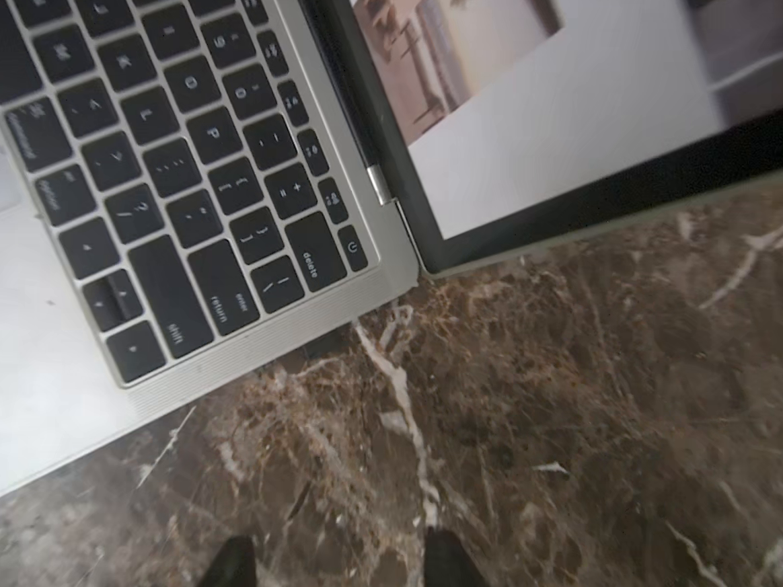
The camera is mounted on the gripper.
<question>does the tool need to go right to center on the silver-grey laptop
(1) No (2) Yes</question>
<answer>1</answer>
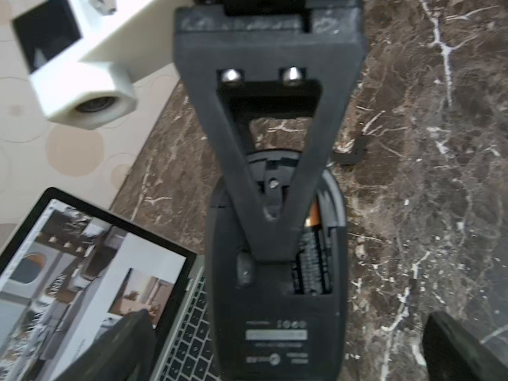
<question>does the tool need to go right to center on the silver-grey laptop
(1) No (2) Yes</question>
<answer>1</answer>
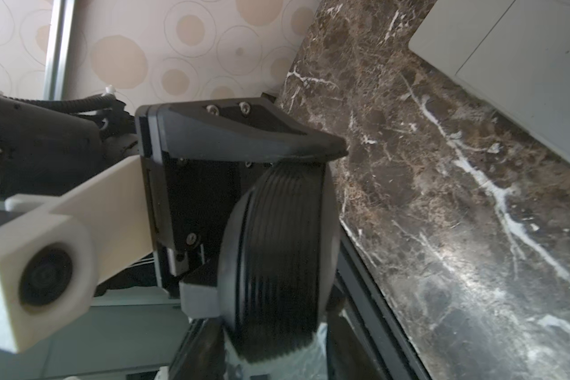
<question>does the tool need to go right to center on the silver-grey laptop
(1) Yes (2) No</question>
<answer>1</answer>
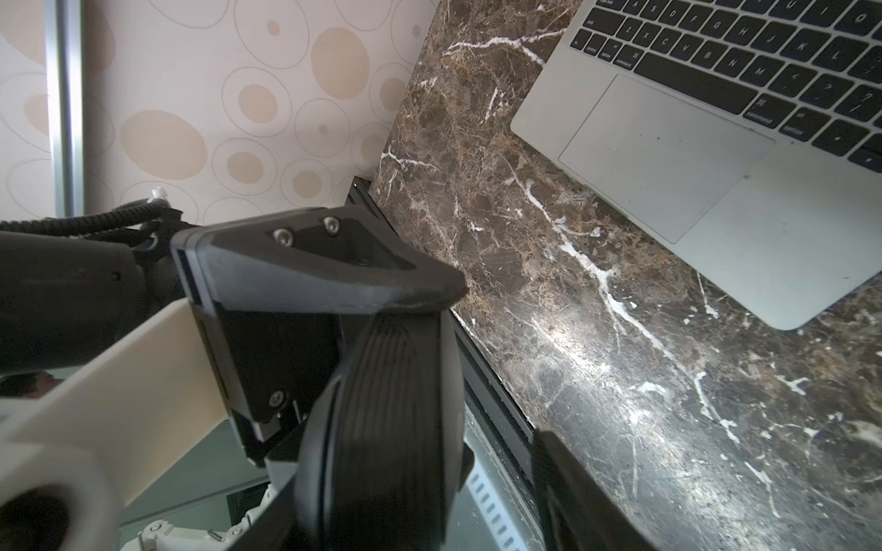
<question>does the tool need to go right to center on the keyboard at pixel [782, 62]
(1) Yes (2) No</question>
<answer>1</answer>
